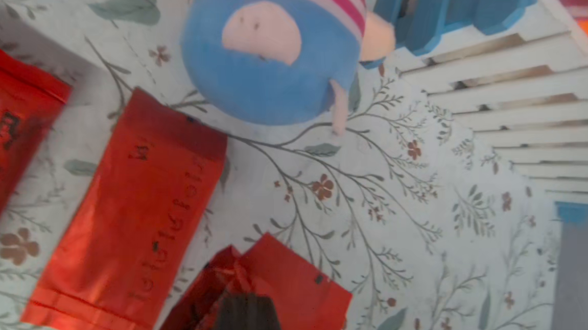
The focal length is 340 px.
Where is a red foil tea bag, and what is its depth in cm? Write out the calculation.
Location: (108, 277)
Edges: (81, 205), (183, 254)
Size in the image = √((183 - 81)² + (254 - 205)²) = 113 px
True size ≈ 5.2 cm
Depth = focal length · true size / size in the image = 340 · 5.2 / 113 = 15.6 cm
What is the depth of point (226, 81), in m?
0.144
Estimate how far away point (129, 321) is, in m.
0.157
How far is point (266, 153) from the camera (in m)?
0.204
